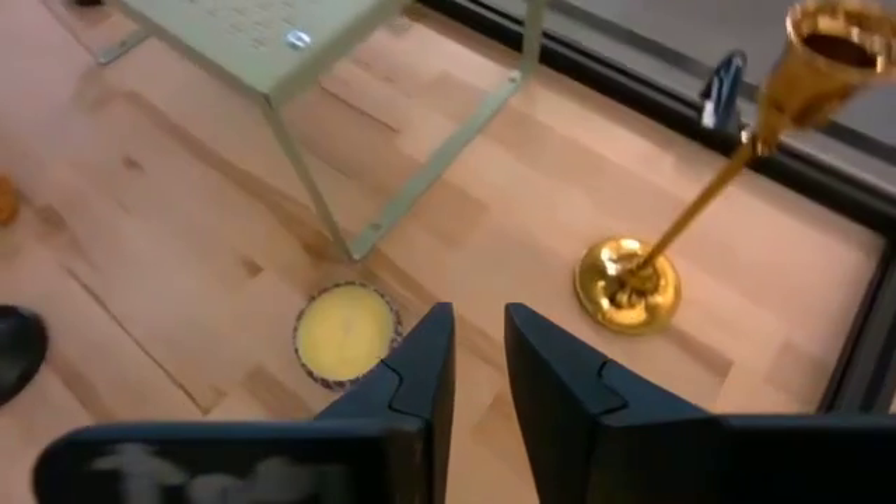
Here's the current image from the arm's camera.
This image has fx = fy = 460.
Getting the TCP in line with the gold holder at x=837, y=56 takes 10.1 cm to the right and 6.2 cm up.
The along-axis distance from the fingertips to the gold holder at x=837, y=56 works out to 4.5 cm.
